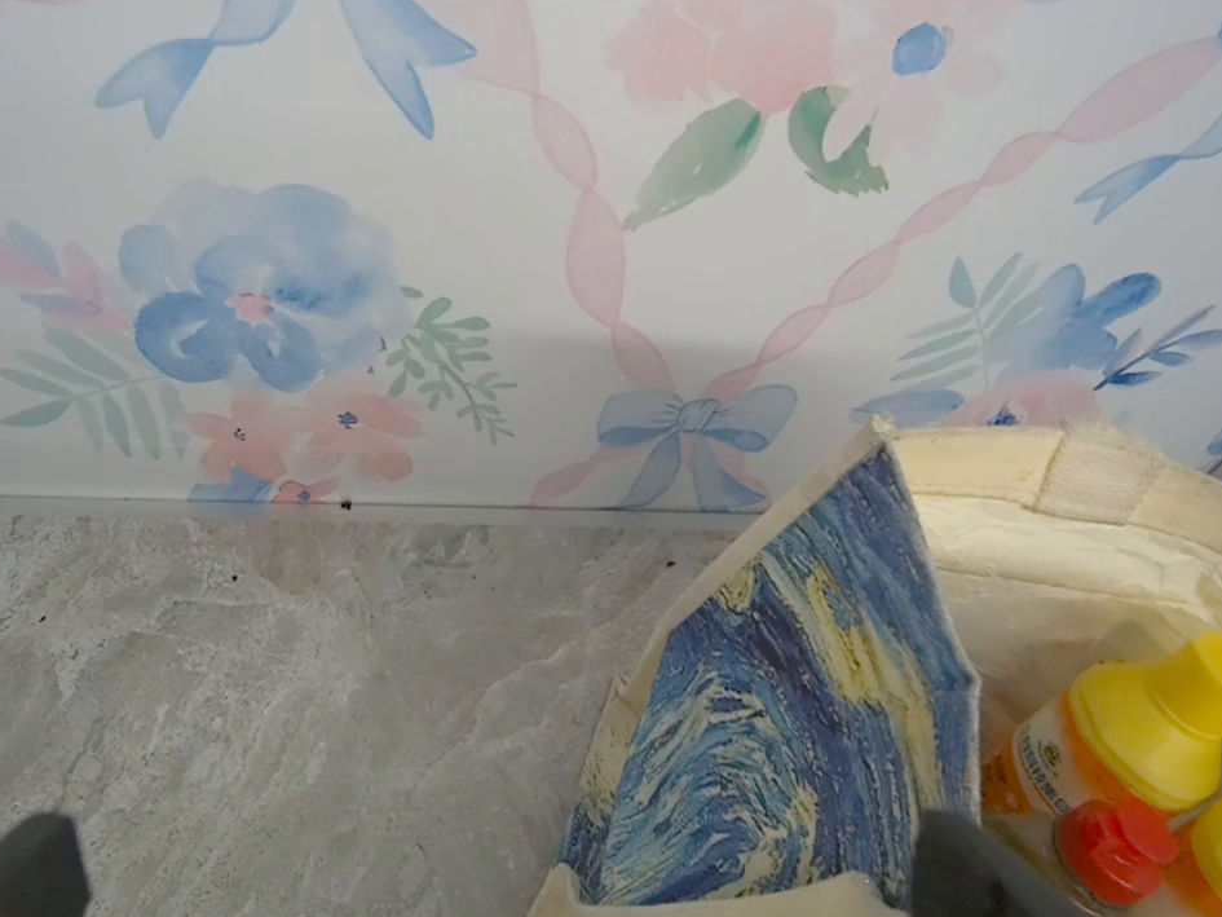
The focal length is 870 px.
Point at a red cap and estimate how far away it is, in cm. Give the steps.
Location: (1116, 837)
Edge pixels: (1081, 881), (1154, 808)
Apparent size = √((1154 − 1081)² + (881 − 808)²) = 103 px
True size ≈ 3.5 cm
Depth = focal length × true size / apparent size = 870 × 3.5 / 103 = 29.6 cm
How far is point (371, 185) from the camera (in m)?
0.45
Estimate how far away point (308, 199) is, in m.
0.45
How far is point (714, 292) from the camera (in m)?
0.54
